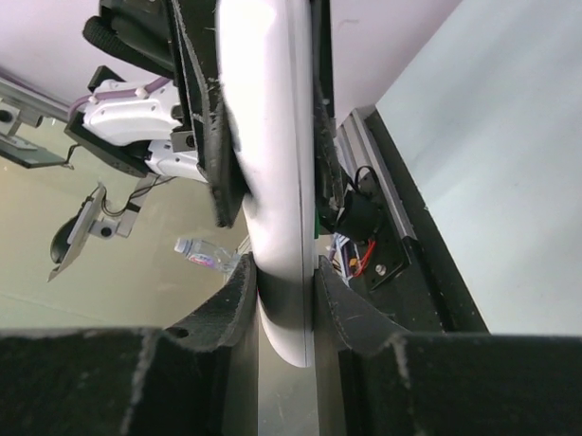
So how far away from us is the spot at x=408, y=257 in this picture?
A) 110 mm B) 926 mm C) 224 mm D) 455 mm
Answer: D
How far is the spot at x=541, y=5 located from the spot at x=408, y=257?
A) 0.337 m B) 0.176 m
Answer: A
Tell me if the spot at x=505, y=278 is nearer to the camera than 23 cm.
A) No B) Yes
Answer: A
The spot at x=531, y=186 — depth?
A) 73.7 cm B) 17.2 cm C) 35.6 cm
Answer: C
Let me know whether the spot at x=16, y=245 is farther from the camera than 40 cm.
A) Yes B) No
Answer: A
